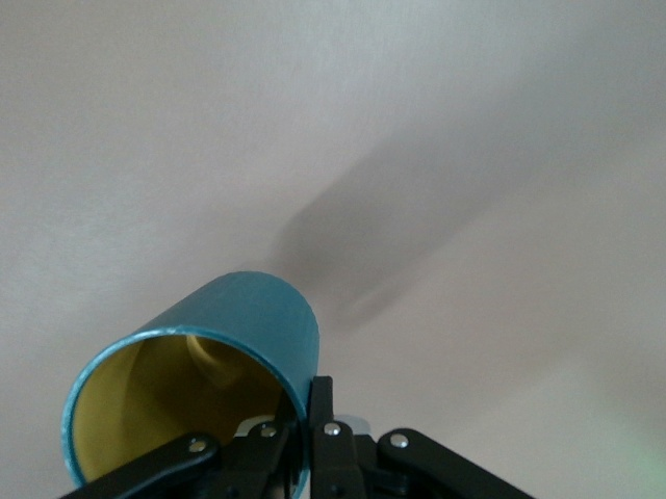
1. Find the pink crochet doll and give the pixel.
I don't see any pink crochet doll in this image.
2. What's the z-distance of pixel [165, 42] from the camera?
238 millimeters or so.
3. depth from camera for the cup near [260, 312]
153 millimeters, roughly.
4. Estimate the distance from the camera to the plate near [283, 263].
I can't tell, because I don't see any plate.
